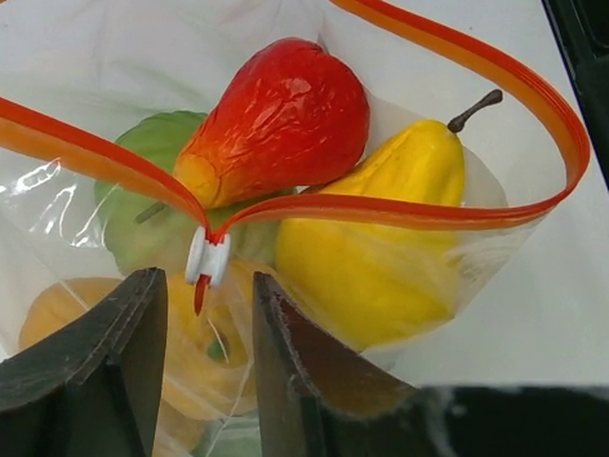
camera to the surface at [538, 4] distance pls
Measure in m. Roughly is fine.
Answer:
In this image, the depth of the surface at [538, 4] is roughly 0.43 m.
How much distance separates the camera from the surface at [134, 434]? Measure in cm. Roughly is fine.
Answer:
In camera coordinates, the surface at [134, 434] has a depth of 10 cm.
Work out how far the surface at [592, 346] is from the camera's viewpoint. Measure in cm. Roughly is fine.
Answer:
Along the camera's viewing axis, the surface at [592, 346] is 32 cm out.
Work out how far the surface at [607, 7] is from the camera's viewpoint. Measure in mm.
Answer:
The range from the camera to the surface at [607, 7] is 406 mm.
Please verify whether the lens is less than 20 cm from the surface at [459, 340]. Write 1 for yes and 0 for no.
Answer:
0
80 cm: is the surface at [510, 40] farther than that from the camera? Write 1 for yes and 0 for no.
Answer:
0
